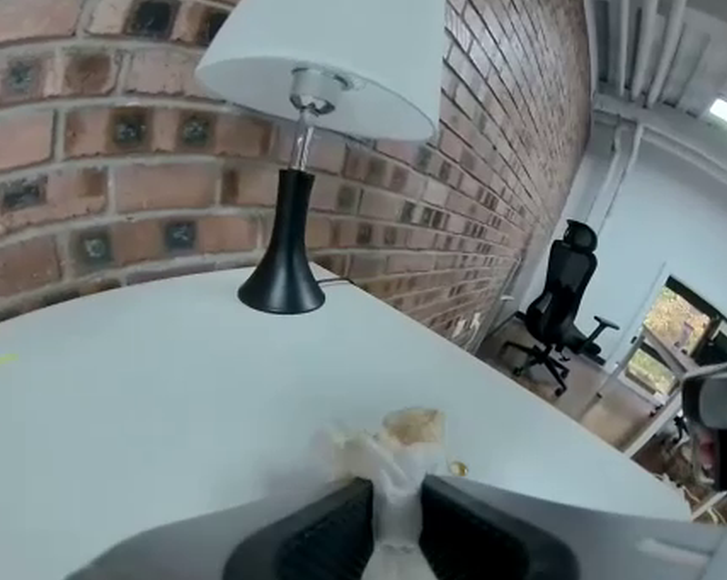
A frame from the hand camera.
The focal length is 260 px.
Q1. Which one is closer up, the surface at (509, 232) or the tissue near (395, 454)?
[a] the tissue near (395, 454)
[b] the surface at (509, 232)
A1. a

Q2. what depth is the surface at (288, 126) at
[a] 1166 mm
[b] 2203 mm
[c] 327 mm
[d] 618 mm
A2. c

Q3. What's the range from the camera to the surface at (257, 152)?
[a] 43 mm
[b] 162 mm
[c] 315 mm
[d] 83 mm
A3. c

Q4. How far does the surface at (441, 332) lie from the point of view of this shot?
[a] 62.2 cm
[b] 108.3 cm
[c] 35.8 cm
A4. b

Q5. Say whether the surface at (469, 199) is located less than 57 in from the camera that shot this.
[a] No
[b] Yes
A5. b

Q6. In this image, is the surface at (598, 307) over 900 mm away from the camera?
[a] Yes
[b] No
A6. a

